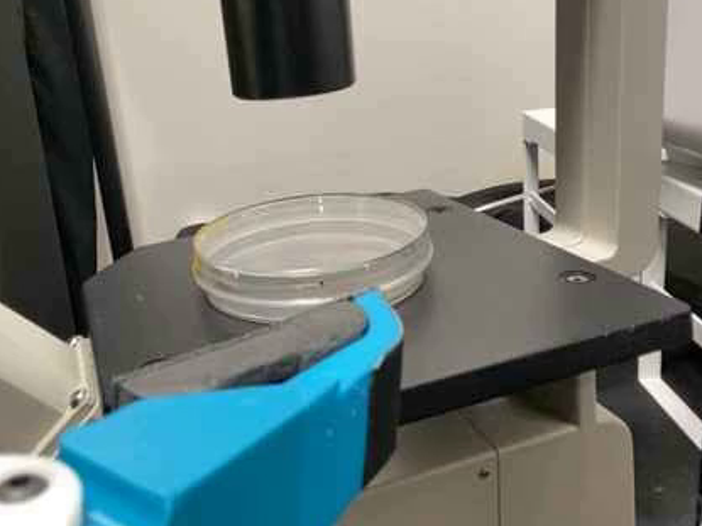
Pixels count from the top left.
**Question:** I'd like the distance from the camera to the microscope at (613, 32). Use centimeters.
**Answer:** 29.6 centimeters

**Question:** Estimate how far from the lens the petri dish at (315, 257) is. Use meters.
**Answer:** 0.269 meters

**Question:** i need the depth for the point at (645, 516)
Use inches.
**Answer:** 17.3 inches

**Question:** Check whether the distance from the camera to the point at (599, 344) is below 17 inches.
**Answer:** yes

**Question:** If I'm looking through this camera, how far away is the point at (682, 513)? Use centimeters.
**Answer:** 44.2 centimeters

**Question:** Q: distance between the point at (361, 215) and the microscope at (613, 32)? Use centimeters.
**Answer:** 11.7 centimeters

